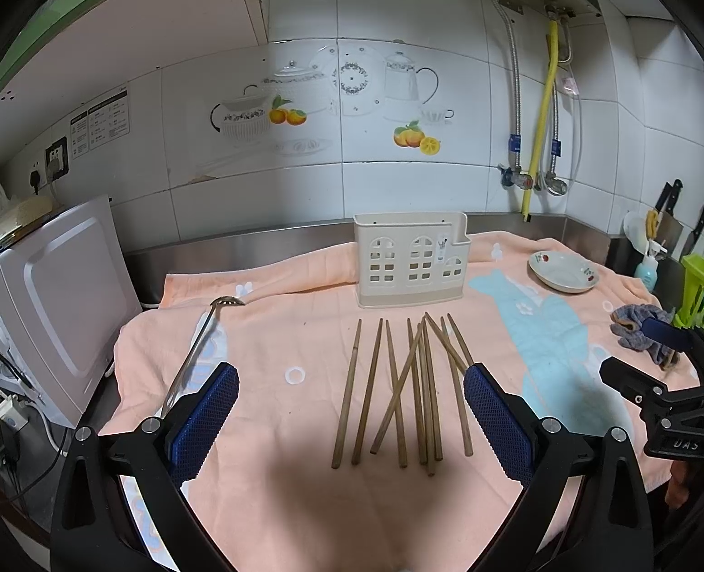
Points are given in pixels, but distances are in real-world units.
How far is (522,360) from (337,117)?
0.494 m

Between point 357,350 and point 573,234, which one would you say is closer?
point 357,350

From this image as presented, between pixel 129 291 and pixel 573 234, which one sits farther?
pixel 573 234

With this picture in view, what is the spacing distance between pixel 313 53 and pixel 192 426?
0.539 m

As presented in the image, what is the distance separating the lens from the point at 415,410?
279 millimetres

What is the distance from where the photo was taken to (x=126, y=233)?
1.417 ft

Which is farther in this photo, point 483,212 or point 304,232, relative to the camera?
point 483,212

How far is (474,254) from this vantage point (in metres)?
0.580

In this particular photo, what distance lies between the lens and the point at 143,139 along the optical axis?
1.180ft

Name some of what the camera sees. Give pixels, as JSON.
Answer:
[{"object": "white appliance", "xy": [71, 302]}]

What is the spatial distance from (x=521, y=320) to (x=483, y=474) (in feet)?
0.957

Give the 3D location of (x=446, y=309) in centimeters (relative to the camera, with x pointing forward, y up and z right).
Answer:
(45.0, -4.0, 15.8)

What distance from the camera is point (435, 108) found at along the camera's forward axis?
452mm

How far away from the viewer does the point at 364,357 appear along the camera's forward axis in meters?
0.359

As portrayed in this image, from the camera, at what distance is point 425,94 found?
43.5 cm

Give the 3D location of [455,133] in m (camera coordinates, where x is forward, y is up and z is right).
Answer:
(0.484, 0.310, 0.211)

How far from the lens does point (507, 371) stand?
0.316 meters

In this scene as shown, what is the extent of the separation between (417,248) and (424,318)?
0.360ft
